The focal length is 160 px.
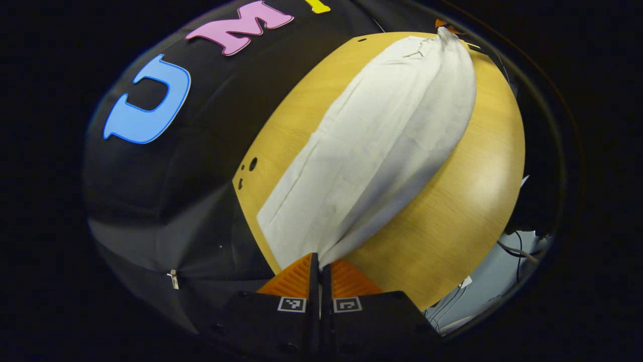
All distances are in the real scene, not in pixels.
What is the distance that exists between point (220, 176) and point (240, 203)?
0.193 m

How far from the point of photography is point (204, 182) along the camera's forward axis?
50.7 centimetres

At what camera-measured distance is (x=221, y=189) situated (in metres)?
0.582

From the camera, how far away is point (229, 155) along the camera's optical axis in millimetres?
540

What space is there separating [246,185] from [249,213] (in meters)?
0.124

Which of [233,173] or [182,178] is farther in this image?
[233,173]

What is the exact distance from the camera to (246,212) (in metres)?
0.437

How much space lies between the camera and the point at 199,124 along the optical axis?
14.56 inches

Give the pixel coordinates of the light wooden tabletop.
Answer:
[467, 200]

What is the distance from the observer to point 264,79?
43.2cm

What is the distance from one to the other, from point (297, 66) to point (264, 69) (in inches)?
5.92

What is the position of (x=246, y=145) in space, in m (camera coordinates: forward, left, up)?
(0.577, 0.297, 0.179)

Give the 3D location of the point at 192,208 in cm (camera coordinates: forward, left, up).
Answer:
(47.2, 50.1, -10.7)

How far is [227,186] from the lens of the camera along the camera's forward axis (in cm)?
60.4

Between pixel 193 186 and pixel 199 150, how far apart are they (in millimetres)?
163

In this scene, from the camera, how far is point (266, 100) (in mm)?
506

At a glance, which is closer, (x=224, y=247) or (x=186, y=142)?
(x=186, y=142)

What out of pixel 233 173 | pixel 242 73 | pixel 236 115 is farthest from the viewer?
pixel 233 173
